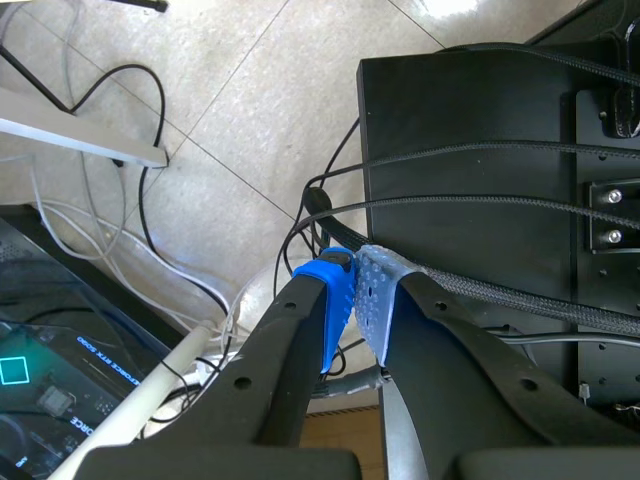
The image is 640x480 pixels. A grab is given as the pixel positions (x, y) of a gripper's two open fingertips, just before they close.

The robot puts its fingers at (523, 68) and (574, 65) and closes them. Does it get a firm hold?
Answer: No

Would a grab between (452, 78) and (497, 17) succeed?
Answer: No

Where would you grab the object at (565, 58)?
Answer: [[534, 89], [563, 44]]

